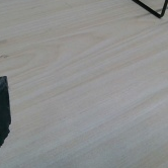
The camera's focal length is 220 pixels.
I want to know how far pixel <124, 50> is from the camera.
~25.0cm.
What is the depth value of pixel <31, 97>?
~20.0cm.
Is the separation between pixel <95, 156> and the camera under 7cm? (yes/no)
No.
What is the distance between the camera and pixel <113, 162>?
~16.5cm.
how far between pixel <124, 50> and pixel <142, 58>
~2.3cm.
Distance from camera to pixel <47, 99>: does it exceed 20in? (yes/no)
No.
